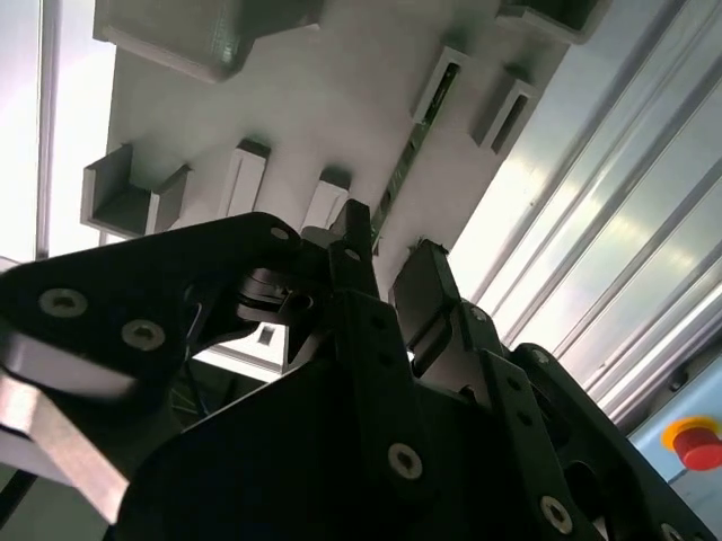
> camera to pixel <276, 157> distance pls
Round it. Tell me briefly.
0.25 m.
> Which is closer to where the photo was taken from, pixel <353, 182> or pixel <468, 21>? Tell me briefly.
Pixel <468, 21> is in front.
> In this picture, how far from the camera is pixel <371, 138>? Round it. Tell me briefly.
It's 0.24 m away.
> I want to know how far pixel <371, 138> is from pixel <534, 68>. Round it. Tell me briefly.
About 0.09 m, straight-line.
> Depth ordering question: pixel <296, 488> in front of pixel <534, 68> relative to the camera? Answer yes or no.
yes
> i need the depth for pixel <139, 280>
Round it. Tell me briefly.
I'd estimate 0.08 m.
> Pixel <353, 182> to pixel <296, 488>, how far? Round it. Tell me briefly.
roughly 0.21 m
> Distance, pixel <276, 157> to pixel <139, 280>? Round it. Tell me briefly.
~0.18 m
